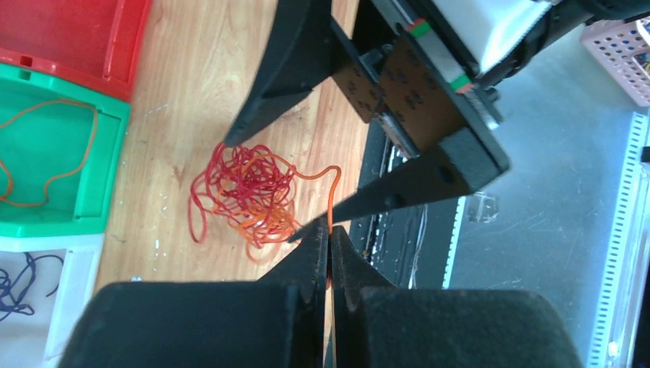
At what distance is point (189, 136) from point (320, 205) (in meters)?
0.16

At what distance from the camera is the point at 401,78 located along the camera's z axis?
13.0 centimetres

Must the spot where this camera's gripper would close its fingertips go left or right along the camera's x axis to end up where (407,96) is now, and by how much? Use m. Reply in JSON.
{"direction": "right", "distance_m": 0.032}

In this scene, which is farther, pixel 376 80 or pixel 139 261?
pixel 139 261

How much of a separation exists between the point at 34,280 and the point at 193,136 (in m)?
0.20

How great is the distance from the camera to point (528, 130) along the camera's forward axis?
50.5 cm

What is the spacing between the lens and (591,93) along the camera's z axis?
54.9 centimetres

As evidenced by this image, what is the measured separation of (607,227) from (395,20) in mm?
669

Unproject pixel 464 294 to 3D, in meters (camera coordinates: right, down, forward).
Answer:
(0.014, 0.011, 0.034)

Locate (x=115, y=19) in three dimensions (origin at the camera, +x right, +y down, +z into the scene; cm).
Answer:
(-18.6, -14.5, 28.2)

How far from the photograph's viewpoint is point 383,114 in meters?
0.19

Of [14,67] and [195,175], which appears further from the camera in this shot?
[195,175]

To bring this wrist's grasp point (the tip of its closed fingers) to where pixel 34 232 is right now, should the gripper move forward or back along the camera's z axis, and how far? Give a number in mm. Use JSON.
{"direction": "forward", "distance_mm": 98}

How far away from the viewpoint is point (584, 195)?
0.56m

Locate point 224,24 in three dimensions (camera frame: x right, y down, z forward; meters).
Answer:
(-0.114, -0.175, 0.351)

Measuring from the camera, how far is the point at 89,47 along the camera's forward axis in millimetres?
310

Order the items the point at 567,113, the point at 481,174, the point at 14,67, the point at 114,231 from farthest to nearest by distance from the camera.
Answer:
1. the point at 567,113
2. the point at 114,231
3. the point at 14,67
4. the point at 481,174

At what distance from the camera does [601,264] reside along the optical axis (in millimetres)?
581

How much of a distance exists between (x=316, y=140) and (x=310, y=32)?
247 millimetres

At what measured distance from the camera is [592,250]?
57.0 cm

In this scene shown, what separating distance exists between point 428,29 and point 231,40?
0.30 meters

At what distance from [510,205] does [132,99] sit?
51.4 cm

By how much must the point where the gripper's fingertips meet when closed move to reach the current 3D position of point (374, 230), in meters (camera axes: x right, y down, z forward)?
(0.057, 0.037, 0.280)

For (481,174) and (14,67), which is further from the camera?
(14,67)

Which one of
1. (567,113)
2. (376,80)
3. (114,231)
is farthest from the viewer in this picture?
(567,113)

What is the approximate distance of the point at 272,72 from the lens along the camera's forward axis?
159 millimetres

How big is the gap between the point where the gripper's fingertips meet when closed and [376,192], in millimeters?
27
